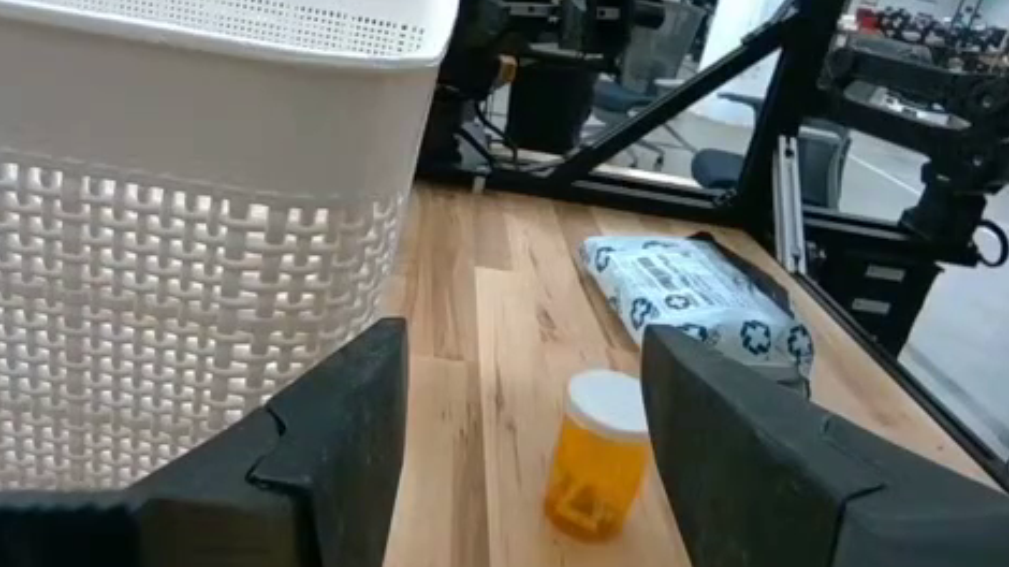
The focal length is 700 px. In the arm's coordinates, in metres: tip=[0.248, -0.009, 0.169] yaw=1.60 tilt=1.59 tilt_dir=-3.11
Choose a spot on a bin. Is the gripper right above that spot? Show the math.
Bin: pixel (82, 213)
Spot straight below the gripper: below the image
Offset right in the image ≈ -0.077 m
Offset up in the image ≈ 0.012 m
Image right, in the arm's axes = (cos(yaw), sin(yaw)) = (cos(1.60), sin(1.60)) = (-0.029, 1.000)
Image up, in the arm's axes = (-sin(yaw), cos(yaw)) = (-1.000, -0.029)
Move = offset right × image right + offset up × image up = -0.077 × (-0.029, 1.000) + 0.012 × (-1.000, -0.029) = (-0.010, -0.077) m
New position = tip + move = (0.248, -0.009) + (-0.010, -0.077) = (0.238, -0.086) m
Length of the move = √((-0.010)² + (-0.077)²) = 0.078 m
Lined up (within 0.02 m)? 0.078 ≥ 0.02, so no
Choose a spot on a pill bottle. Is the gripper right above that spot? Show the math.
Pill bottle: pixel (597, 458)
Spot straight below the gripper: below the image
Offset right in the image ≈ 0.066 m
Offset up in the image ≈ 0.155 m
Image right, in the arm's axes = (cos(yaw), sin(yaw)) = (cos(1.60), sin(1.60)) = (-0.029, 1.000)
Image up, in the arm's axes = (-sin(yaw), cos(yaw)) = (-1.000, -0.029)
Move = offset right × image right + offset up × image up = 0.066 × (-0.029, 1.000) + 0.155 × (-1.000, -0.029) = (-0.157, 0.062) m
New position = tip + move = (0.248, -0.009) + (-0.157, 0.062) = (0.091, 0.053) m
Length of the move = √((-0.157)² + 0.062²) = 0.169 m
Lined up (within 0.02 m)? 0.169 ≥ 0.02, so no
